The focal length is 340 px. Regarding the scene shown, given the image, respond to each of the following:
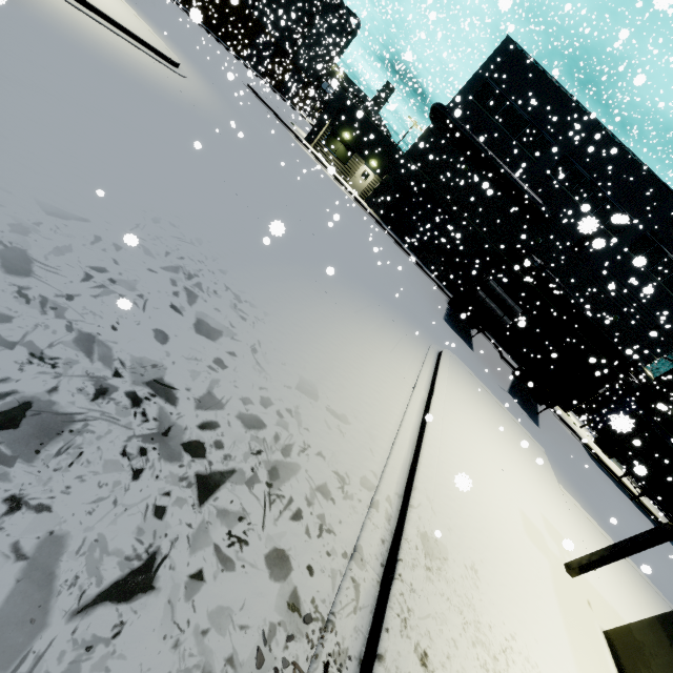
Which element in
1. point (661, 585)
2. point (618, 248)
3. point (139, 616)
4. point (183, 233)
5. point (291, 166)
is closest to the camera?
point (139, 616)

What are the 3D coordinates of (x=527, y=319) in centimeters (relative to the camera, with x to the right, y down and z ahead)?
(1560, -142, 2750)

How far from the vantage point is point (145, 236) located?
4812mm

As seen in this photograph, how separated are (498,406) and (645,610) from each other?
5.97 meters

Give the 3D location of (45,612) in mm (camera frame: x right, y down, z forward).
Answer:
(-1608, 1527, 1861)

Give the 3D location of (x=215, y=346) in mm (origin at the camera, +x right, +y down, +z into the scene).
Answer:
(-1533, 126, 4246)

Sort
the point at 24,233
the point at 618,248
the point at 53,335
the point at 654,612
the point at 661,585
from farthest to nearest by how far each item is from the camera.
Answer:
1. the point at 618,248
2. the point at 661,585
3. the point at 654,612
4. the point at 24,233
5. the point at 53,335

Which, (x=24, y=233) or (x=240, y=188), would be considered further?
(x=240, y=188)

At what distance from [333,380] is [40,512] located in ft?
13.4

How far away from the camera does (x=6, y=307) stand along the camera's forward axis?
2.81m

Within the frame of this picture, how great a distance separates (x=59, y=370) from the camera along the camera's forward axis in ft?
9.06

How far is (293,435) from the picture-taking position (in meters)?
4.17

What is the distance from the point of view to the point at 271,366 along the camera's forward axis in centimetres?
479

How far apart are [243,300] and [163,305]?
1498mm

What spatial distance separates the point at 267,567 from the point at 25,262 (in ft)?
11.8

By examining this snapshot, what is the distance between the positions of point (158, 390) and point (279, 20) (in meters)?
63.5

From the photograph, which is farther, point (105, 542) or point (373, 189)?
point (373, 189)

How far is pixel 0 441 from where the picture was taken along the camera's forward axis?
2209 millimetres

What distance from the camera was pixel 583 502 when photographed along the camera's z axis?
12477 millimetres

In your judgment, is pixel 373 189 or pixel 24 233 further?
pixel 373 189

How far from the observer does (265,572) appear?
9.27 ft

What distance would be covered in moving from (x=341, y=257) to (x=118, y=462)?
1025cm

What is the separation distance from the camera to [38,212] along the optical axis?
147 inches
